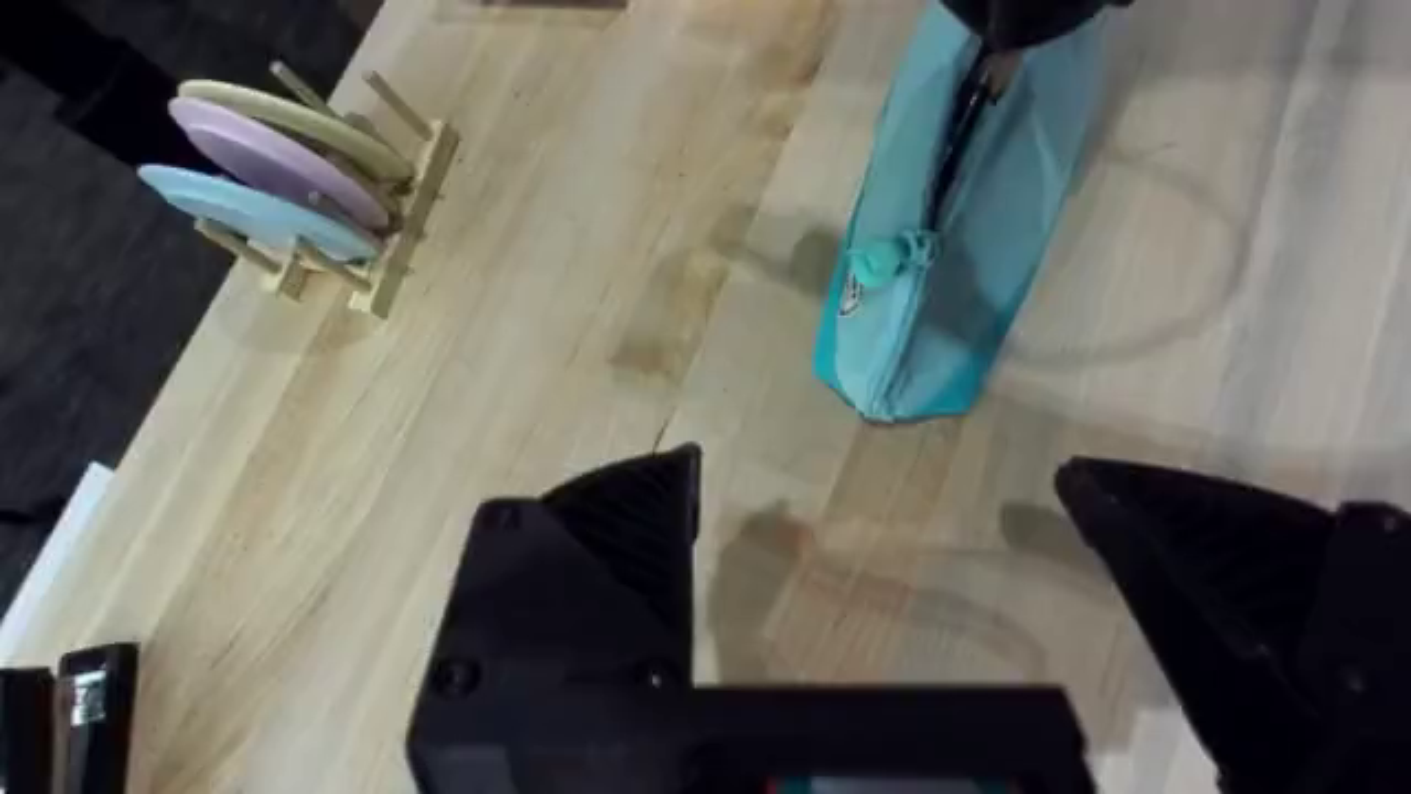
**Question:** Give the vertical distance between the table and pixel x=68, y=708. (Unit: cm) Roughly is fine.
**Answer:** Approx. 2 cm

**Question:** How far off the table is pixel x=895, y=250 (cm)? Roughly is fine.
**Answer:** Approx. 10 cm

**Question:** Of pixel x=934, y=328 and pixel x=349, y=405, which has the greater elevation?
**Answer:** Pixel x=934, y=328

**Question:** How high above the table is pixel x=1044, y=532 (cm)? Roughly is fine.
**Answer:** Approx. 0 cm

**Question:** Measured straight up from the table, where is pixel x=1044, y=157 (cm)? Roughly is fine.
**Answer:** Approx. 6 cm

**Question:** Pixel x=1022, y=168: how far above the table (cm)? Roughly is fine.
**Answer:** Approx. 7 cm

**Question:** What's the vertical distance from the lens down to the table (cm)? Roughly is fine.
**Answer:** Approx. 37 cm

